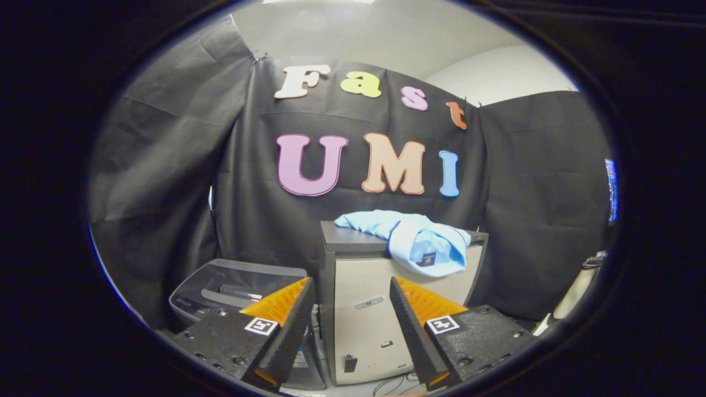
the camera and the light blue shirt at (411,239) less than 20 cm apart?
No.
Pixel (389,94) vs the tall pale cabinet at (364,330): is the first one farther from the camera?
Yes.
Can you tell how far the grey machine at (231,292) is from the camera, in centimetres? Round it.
38 cm.
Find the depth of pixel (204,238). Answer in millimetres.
563 mm.
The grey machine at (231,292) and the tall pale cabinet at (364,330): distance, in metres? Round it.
0.39 m.
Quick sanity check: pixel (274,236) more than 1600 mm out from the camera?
No.
